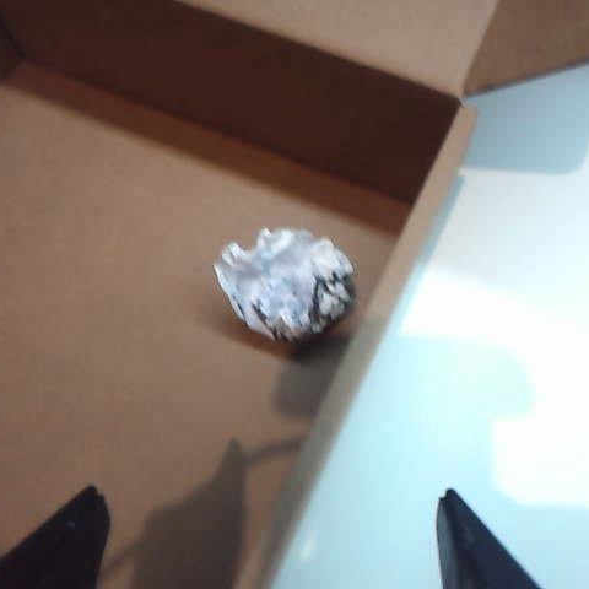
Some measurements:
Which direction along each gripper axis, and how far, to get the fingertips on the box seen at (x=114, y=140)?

left 83 mm; up 14 mm; forward 168 mm

